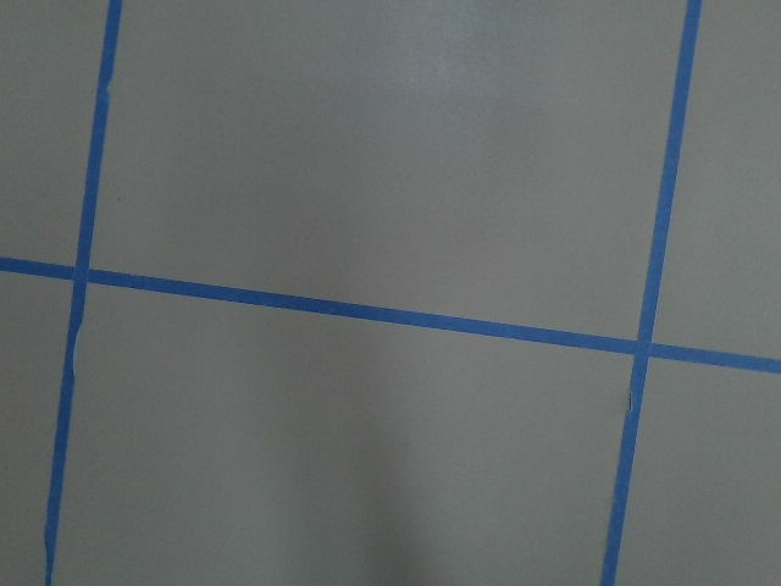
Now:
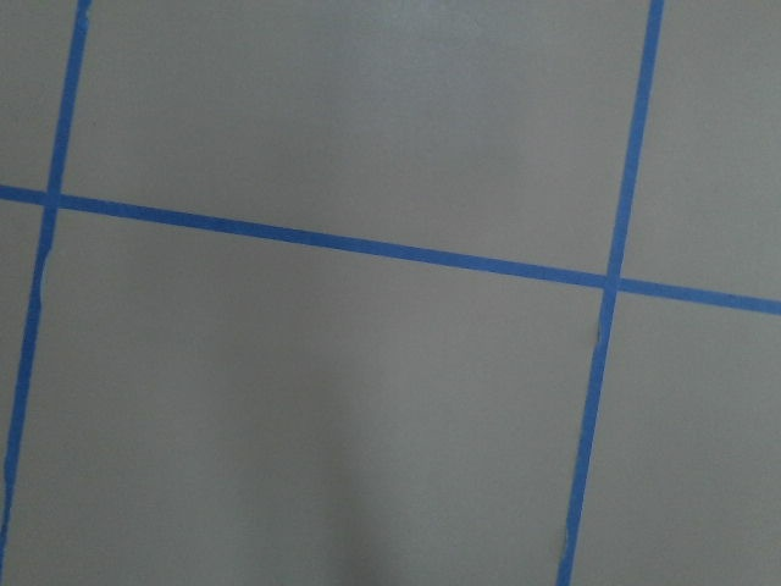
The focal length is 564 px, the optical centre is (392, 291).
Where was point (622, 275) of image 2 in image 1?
[654, 340]
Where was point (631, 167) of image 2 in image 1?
[662, 228]
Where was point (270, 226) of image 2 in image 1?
[293, 296]
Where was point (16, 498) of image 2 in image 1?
[55, 563]
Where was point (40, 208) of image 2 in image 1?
[70, 282]
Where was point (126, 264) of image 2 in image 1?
[153, 336]
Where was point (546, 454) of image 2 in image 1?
[576, 523]
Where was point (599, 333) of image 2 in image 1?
[630, 400]
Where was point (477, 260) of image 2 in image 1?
[502, 327]
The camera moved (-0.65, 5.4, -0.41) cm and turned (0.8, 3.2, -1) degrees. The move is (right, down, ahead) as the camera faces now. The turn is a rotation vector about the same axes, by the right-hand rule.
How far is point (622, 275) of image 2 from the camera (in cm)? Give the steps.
Match in image 1: (654, 340)
Lens distortion: small
With the camera's turn undone = (654, 340) rotated by (-0.8, -3.2, 1) degrees = (616, 351)
Disparity in y = 351 - 275 = 76 px
Pixels from centre = 351 - 291 = 60 px
Depth = (focal length * move down - pixels from centre * move ahead) / disparity = (564 * 5.4 - 60 * (-0.41)) / 76 = (3045.6 - (-24.6)) / 76 = 3070.2 / 76 = 40.4 cm
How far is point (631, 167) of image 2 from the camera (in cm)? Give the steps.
Match in image 1: (662, 228)
Lens distortion: small
With the camera's turn undone = (662, 228) rotated by (-0.8, -3.2, 1) degrees = (625, 242)
Disparity in y = 242 - 167 = 75 px
Pixels from centre = 242 - 291 = -49 px
Depth = (focal length * move down - pixels from centre * move ahead) / disparity = (564 * 5.4 - (-49) * (-0.41)) / 75 = (3045.6 - 20.09) / 75 = 3025.51 / 75 = 40.3 cm
